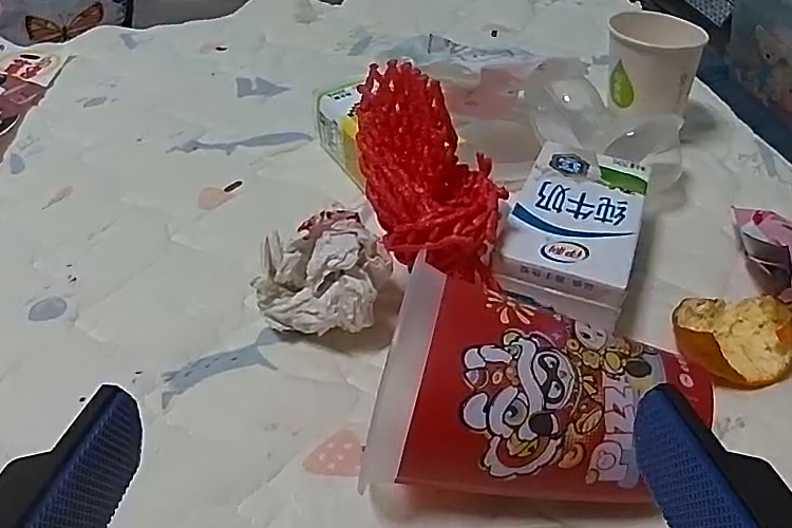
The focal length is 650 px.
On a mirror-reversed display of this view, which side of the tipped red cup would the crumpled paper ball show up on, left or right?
Right.
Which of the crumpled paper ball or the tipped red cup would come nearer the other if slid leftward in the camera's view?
The tipped red cup.
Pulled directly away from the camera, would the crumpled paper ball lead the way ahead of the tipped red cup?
Yes.
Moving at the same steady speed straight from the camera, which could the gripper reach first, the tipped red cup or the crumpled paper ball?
The tipped red cup.
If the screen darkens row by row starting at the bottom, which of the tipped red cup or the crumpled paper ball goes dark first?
The tipped red cup.
